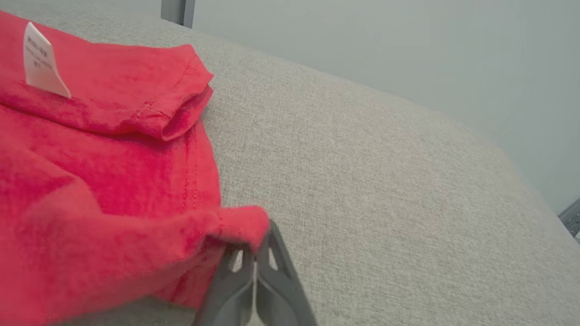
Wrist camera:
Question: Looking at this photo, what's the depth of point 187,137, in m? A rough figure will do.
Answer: Maybe 0.16 m.

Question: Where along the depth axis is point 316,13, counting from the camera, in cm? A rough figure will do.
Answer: The camera is 63 cm from point 316,13.

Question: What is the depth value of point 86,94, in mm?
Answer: 155 mm, roughly.

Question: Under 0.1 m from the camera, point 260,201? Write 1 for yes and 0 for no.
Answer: 0

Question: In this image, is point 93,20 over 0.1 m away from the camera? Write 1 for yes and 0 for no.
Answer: 1

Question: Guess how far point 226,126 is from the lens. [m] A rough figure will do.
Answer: Close to 0.20 m.

